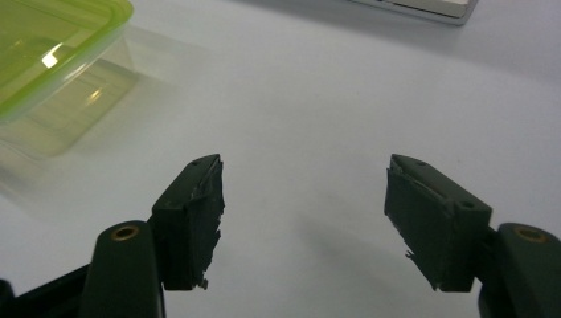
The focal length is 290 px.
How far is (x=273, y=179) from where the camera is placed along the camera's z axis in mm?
161

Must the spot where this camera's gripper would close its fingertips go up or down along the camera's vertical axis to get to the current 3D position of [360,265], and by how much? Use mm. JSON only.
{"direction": "down", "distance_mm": 43}

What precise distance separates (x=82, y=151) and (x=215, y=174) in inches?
5.54

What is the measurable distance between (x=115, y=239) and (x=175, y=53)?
199mm

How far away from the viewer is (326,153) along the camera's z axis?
0.549ft

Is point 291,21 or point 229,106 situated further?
point 291,21

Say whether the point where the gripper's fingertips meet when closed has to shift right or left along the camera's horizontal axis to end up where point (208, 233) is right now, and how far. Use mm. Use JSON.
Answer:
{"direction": "left", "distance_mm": 29}

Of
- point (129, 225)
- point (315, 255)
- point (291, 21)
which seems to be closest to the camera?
point (129, 225)

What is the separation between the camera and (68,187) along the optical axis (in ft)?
0.555

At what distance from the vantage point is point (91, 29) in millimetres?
180

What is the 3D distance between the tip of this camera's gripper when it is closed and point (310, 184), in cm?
4.7

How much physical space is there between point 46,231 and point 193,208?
13.8cm

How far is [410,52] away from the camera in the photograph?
0.206 m

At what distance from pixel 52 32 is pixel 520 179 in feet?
0.955

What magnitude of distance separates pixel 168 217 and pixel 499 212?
0.505 feet

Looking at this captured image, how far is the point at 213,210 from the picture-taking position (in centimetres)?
8.7

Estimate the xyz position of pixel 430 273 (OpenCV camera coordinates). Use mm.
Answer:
(39, 30, 74)

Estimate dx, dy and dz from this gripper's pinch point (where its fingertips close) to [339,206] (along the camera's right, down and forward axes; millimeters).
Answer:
(22, 18, 38)

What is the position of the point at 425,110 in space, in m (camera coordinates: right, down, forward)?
(0.090, -0.030, 0.178)

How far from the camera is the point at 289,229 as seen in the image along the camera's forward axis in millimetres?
146

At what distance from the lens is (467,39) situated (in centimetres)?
20.8

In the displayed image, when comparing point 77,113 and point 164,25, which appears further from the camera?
point 164,25

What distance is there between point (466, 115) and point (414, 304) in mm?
115

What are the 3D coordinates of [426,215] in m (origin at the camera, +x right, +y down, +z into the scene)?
(0.038, 0.015, 0.075)

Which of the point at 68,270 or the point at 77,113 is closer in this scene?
the point at 68,270

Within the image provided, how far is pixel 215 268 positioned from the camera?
13.8 centimetres

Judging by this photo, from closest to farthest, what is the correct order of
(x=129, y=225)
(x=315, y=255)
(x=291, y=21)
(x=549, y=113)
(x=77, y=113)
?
(x=129, y=225)
(x=315, y=255)
(x=549, y=113)
(x=77, y=113)
(x=291, y=21)
